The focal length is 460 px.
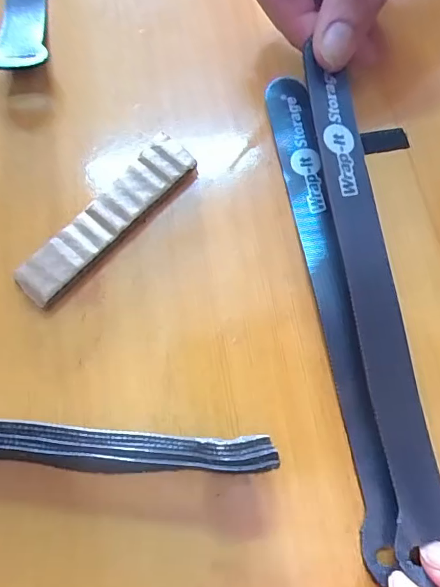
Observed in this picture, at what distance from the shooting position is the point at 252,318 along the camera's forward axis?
0.574 ft

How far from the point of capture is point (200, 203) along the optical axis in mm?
191

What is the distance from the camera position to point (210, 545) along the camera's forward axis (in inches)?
5.90

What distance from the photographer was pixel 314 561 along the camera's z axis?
0.15 meters

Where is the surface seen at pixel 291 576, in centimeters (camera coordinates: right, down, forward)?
(2.3, 9.0, 14.7)

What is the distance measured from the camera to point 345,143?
0.590ft

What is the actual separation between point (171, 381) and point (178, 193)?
77 mm

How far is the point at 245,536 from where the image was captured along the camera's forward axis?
0.494 feet

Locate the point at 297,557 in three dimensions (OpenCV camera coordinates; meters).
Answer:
(0.025, 0.085, 0.149)

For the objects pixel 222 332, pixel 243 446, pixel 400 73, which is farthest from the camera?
pixel 400 73

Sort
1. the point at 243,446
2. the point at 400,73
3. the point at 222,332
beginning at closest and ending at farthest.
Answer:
the point at 243,446 < the point at 222,332 < the point at 400,73

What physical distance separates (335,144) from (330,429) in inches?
4.23

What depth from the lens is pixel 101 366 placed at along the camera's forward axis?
0.17m

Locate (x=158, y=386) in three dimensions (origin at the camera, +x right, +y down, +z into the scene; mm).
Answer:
(-22, 34, 166)

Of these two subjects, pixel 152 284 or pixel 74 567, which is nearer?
pixel 74 567

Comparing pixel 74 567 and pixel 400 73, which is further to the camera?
pixel 400 73

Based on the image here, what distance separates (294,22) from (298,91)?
27mm

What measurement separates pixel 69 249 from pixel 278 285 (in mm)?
82

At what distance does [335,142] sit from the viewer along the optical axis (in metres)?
0.18

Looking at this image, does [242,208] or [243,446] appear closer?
[243,446]

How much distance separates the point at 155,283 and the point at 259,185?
2.38 inches

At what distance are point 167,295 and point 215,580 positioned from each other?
0.10m

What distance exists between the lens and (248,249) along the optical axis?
7.30 inches
